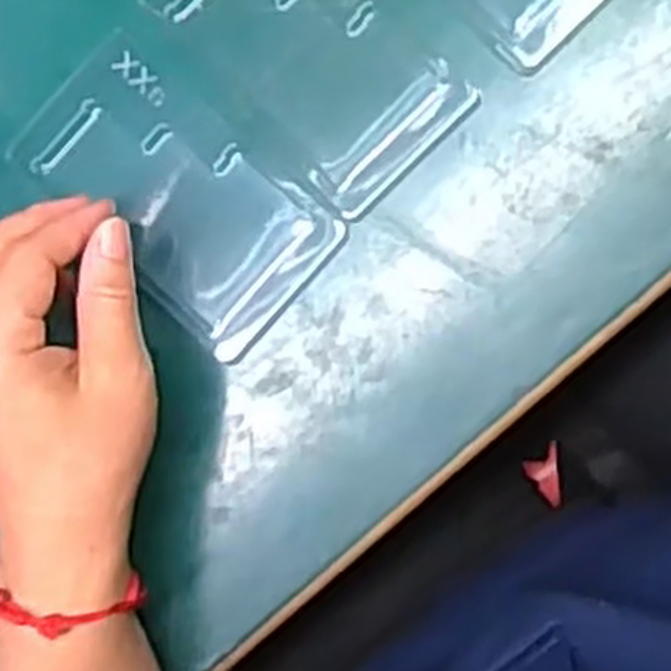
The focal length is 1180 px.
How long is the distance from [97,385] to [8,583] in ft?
0.254

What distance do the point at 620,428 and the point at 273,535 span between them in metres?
0.218

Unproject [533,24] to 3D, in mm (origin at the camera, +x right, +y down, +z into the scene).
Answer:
(79, -123, 459)

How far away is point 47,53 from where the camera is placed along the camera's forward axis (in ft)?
1.559

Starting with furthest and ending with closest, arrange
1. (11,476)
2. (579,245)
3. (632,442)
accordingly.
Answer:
(632,442), (579,245), (11,476)

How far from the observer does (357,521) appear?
1.537 ft

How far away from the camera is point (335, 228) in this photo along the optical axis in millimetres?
469

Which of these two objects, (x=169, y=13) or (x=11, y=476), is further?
(x=169, y=13)

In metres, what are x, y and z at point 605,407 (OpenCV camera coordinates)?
(0.140, 0.037, 0.615)

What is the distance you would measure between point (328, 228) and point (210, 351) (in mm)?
68

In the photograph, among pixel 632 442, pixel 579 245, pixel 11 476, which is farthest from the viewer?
pixel 632 442

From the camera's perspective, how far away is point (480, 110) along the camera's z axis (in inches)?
18.21

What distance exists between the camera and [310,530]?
1.541ft

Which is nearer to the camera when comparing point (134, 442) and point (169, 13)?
point (134, 442)

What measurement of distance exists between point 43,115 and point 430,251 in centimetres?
16.8

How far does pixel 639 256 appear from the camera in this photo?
457 mm

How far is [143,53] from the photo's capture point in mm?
470

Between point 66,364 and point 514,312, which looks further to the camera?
point 514,312

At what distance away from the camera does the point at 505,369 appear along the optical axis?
0.463 metres

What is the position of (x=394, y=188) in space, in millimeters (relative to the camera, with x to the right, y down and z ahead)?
(24, -59, 467)

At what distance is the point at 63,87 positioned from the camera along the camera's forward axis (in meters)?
0.474

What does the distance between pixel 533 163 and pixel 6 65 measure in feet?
0.721

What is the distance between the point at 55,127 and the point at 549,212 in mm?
203
